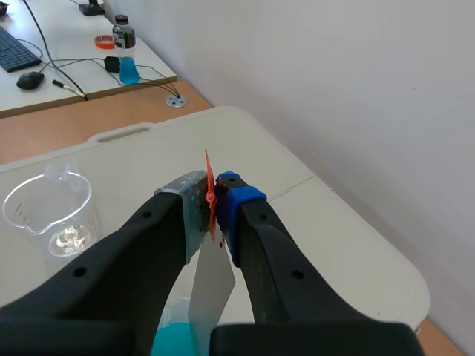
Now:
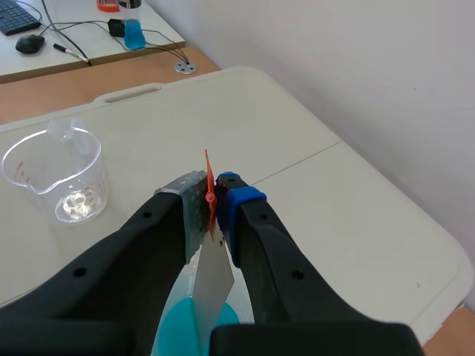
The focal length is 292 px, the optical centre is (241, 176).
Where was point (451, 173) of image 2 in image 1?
[417, 204]
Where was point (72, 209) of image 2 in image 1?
[64, 244]
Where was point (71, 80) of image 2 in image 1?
[68, 114]
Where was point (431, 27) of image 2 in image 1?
[390, 76]
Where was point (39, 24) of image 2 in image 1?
[40, 62]
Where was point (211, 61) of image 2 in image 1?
[201, 95]
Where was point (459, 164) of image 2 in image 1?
[422, 196]
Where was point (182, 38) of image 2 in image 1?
[173, 73]
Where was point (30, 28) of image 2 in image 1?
[31, 65]
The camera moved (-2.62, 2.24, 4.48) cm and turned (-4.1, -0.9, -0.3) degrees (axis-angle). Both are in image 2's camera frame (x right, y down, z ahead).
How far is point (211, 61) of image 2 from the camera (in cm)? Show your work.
In image 1: (201, 95)
Lens distortion: small
With the camera's turn undone = (201, 95) rotated by (4.1, 0.9, 0.3) degrees = (205, 72)
Disparity in y = 72 - 61 = 11 px
Pixels from centre = 72 - 176 = -104 px
Depth = (focal length × move down - pixels from centre × move ahead) / disparity = (292 × 2.24 - (-104) × 4.48) / 11 = (654.08 - (-465.92)) / 11 = 1120 / 11 = 101.8 cm
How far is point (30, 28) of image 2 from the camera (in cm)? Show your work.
In image 1: (31, 65)
Lens distortion: small
With the camera's turn undone = (31, 65) rotated by (4.1, 0.9, 0.3) degrees = (32, 41)
Disparity in y = 41 - 28 = 13 px
Pixels from centre = 41 - 176 = -135 px
Depth = (focal length × move down - pixels from centre × move ahead) / disparity = (292 × 2.24 - (-135) × 4.48) / 13 = (654.08 - (-604.8)) / 13 = 1258.88 / 13 = 96.8 cm
